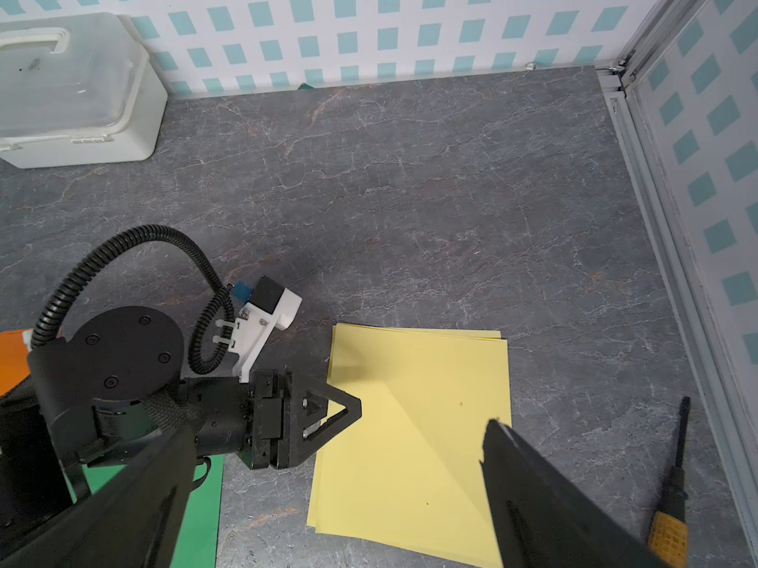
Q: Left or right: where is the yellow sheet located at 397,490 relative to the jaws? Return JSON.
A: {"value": "right"}
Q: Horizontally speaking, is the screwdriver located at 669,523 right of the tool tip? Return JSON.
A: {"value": true}
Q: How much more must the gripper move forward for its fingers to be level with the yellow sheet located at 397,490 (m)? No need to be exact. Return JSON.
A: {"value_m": 0.14}
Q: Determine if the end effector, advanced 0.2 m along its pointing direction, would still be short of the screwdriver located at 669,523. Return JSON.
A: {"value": false}
